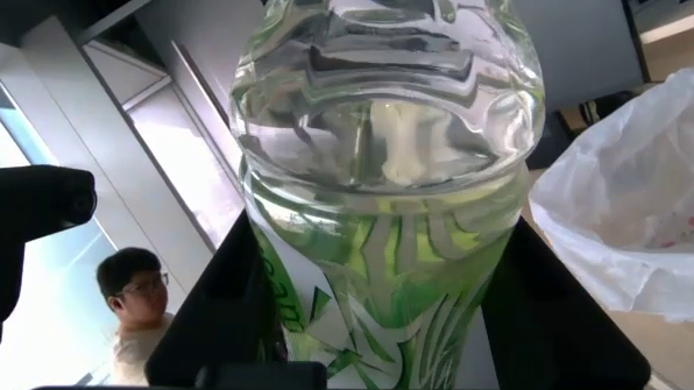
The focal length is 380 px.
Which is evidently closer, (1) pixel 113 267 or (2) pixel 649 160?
(2) pixel 649 160

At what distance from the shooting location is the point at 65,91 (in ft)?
8.451

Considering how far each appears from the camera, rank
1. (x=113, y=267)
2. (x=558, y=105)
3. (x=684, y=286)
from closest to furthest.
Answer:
(x=684, y=286) < (x=558, y=105) < (x=113, y=267)

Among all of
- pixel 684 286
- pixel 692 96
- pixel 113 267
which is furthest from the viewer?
pixel 113 267

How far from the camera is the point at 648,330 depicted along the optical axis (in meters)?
0.363

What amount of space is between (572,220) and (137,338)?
1.348 metres

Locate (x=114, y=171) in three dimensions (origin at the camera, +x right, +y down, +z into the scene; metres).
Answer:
(-1.635, -0.163, 2.664)

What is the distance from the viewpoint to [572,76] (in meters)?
0.805

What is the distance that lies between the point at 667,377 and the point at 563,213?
188 millimetres

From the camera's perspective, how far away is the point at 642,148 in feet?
1.470

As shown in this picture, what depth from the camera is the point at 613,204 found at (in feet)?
1.496

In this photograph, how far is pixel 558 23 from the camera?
0.793 metres

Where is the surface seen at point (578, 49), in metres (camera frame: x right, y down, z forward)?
(0.472, -0.297, 0.772)

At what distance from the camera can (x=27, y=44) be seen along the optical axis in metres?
2.541

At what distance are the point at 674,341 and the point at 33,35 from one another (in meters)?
3.472

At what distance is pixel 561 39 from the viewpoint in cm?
80.1

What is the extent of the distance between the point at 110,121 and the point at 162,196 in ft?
2.014

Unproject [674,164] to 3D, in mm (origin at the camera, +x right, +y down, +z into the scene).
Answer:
(397, -37, 456)

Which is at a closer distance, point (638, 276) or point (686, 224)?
point (638, 276)

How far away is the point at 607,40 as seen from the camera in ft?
2.321

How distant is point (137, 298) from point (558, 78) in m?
1.345

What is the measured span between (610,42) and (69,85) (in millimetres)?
3064
